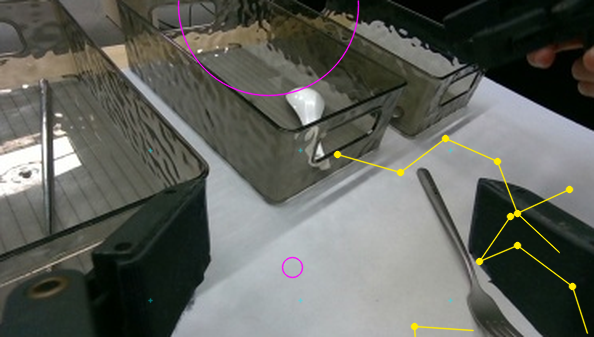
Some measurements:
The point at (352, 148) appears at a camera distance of 314 mm.
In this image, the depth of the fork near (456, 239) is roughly 282 mm.
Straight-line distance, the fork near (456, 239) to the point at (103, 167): 290 mm.
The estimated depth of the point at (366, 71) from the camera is 343 mm.
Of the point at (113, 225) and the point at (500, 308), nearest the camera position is the point at (113, 225).
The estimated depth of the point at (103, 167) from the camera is 279 mm.
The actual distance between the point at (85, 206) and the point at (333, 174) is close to 196 mm.
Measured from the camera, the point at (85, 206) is 251 mm away.
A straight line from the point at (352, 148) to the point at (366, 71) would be 85 mm long.
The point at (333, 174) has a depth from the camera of 321 mm.
